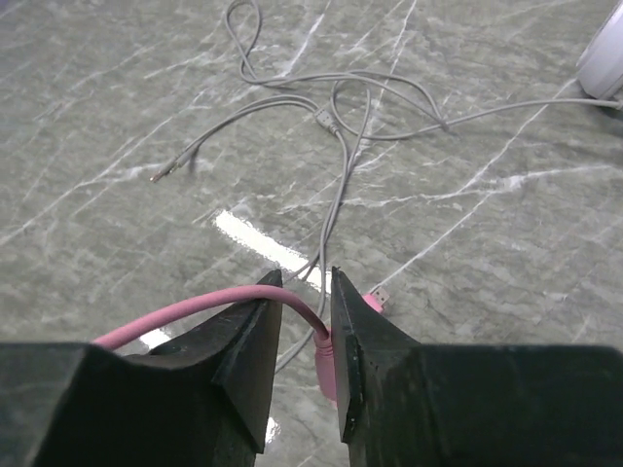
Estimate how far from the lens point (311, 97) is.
I'd estimate 0.409 m.
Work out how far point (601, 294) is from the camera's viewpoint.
0.297 m from the camera.
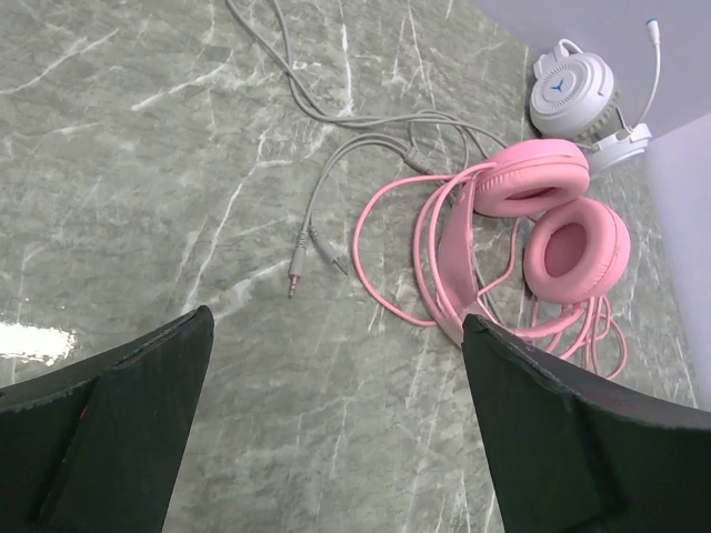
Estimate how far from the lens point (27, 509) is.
I'd estimate 0.070 m.
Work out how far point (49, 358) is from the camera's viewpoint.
0.210 m from the camera.
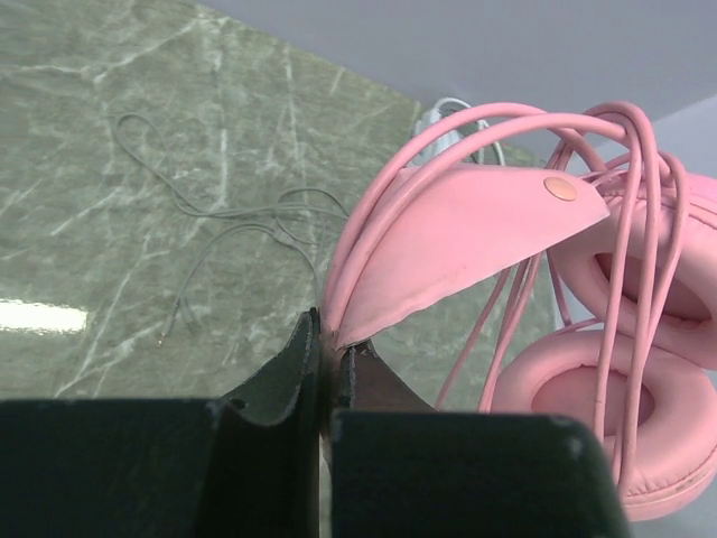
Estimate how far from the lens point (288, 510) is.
I'd estimate 0.066 m.
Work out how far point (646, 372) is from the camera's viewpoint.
0.204 m from the camera.
